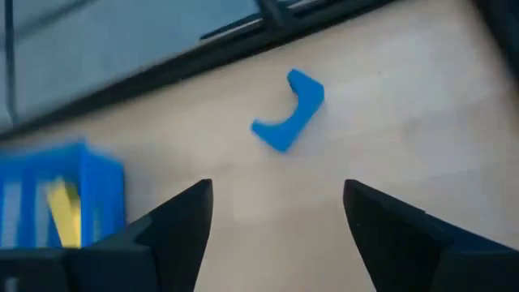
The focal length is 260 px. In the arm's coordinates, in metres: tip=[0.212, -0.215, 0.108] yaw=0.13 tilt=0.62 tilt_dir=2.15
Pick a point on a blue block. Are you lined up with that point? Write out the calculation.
Blue block: pixel (278, 134)
Spot straight below the gripper: (314, 194)
Gap right in the image ~ -0.027 m
Gap up in the image ~ 0.051 m
Image right, in the arm's axes = (cos(yaw), sin(yaw)) = (cos(0.13), sin(0.13)) = (0.992, 0.130)
Image up, in the arm's axes = (-sin(yaw), cos(yaw)) = (-0.130, 0.992)
Move = gap right * image right + gap up * image up = -0.027 * (0.992, 0.130) + 0.051 * (-0.130, 0.992) = (-0.033, 0.047) m
Goal = tip + move = (0.212, -0.215) + (-0.033, 0.047) = (0.179, -0.168) m
Distance to move = sqrt((-0.033)**2 + 0.047**2) = 0.057 m
Lined up (within 0.02 m)? 0.057 >= 0.02, so no
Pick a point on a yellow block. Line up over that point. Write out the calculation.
Yellow block: pixel (63, 199)
Spot straight below the gripper: (314, 194)
Gap right in the image ~ -0.255 m
Gap up in the image ~ -0.007 m
Image right, in the arm's axes = (cos(yaw), sin(yaw)) = (cos(0.13), sin(0.13)) = (0.992, 0.130)
Image up, in the arm's axes = (-sin(yaw), cos(yaw)) = (-0.130, 0.992)
Move = gap right * image right + gap up * image up = -0.255 * (0.992, 0.130) + (-0.007) * (-0.130, 0.992) = (-0.252, -0.040) m
Goal = tip + move = (0.212, -0.215) + (-0.252, -0.040) = (-0.040, -0.255) m
Distance to move = sqrt((-0.252)**2 + (-0.040)**2) = 0.255 m
Already lined up (within 0.02 m)? 0.255 >= 0.02, so no
